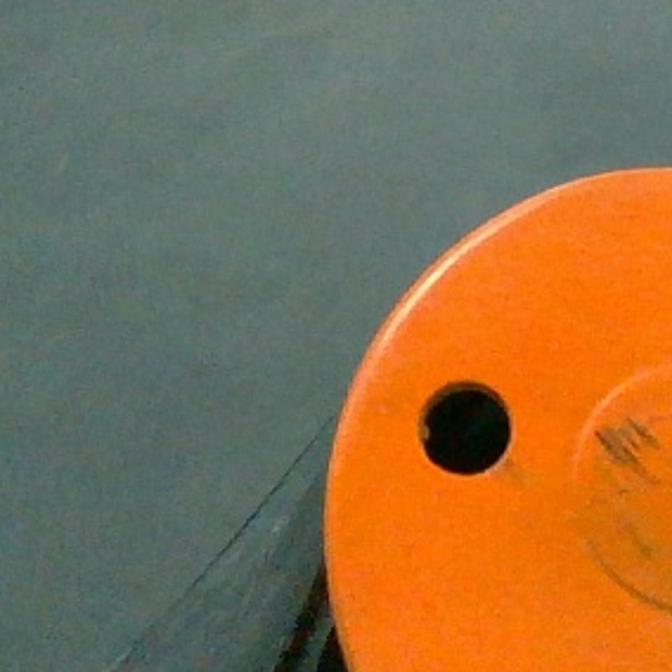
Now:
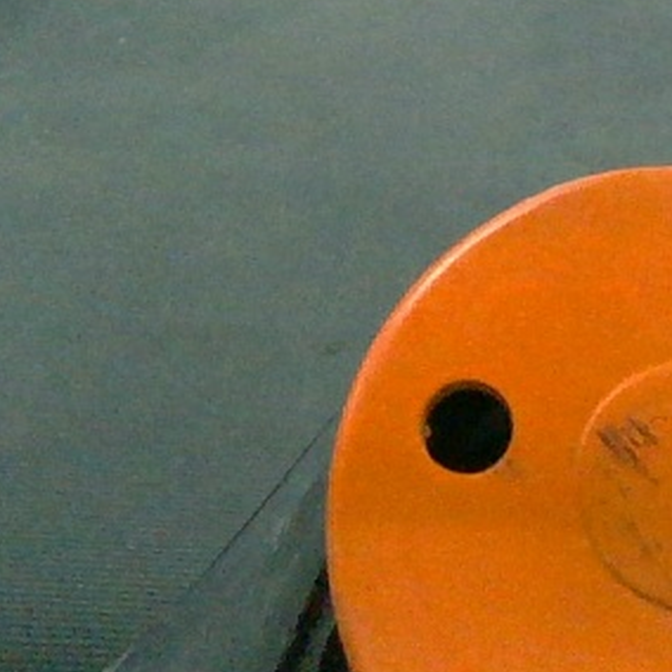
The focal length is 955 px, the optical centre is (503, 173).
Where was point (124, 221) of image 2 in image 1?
[86, 445]
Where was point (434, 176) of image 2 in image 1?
hidden
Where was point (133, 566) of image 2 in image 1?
out of view
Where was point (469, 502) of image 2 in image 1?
moved
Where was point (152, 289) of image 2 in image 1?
[132, 557]
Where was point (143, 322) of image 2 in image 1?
[125, 616]
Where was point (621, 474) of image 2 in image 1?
moved
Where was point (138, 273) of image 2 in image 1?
[112, 532]
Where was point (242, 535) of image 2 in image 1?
on the gripper
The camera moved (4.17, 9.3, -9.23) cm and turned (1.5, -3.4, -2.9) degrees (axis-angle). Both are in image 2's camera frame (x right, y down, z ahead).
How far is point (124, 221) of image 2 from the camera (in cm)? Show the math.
Match in image 1: (86, 445)
Lens distortion: small
With the camera's turn undone = (86, 445) rotated by (-1.5, 3.4, 2.9) degrees = (136, 446)
Disparity in y = 446 - 221 = 225 px
Pixels from centre = 446 - 173 = 273 px
Depth = (focal length * move down - pixels from centre * move ahead) / disparity = (955 * 9.3 - 273 * (-9.23)) / 225 = (8881.5 - (-2519.79)) / 225 = 11401.29 / 225 = 50.7 cm
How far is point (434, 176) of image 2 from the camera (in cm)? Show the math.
Match in image 1: hidden, so can't triangulate
Depth by eye ~ 55.1 cm
